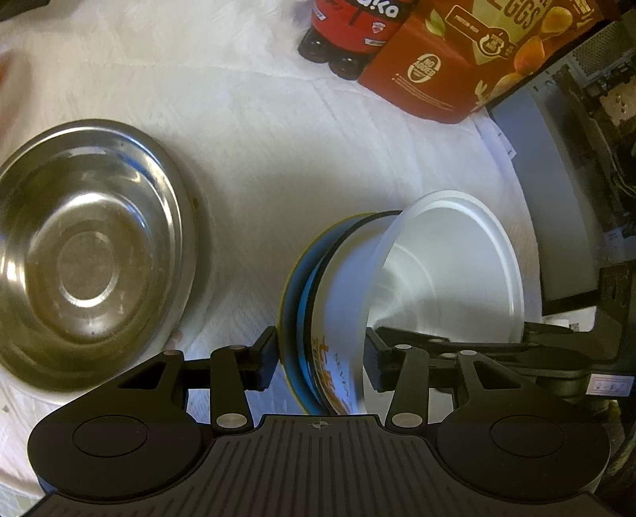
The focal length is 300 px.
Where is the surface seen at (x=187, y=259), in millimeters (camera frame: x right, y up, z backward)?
(-74, 0, -155)

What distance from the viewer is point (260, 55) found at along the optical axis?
10.63 inches

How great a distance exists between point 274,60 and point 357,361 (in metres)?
0.32

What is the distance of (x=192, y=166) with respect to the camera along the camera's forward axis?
8.72 inches

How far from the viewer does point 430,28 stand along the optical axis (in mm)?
230

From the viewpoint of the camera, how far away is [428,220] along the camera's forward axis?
0.16 metres

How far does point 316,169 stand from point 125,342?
0.22 meters

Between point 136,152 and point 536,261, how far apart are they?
45.2 cm

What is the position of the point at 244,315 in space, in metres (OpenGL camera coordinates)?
(-0.056, -0.042, -0.213)

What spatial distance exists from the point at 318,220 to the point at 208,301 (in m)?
0.12

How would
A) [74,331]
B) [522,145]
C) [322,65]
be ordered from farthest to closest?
[522,145]
[322,65]
[74,331]

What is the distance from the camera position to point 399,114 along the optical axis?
1.111 feet

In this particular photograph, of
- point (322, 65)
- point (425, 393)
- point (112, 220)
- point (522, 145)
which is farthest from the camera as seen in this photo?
point (522, 145)

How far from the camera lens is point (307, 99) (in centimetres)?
28.5

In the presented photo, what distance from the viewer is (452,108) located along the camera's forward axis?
33.4 centimetres

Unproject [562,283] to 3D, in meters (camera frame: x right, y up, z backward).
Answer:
(0.321, -0.033, -0.297)

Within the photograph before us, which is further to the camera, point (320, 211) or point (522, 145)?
point (522, 145)

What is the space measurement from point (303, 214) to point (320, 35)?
22.1 centimetres

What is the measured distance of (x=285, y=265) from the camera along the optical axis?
0.23 metres

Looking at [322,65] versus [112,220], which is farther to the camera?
[322,65]

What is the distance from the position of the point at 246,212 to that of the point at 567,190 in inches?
16.00

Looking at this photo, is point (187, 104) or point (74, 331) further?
point (187, 104)

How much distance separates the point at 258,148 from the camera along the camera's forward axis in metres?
0.25
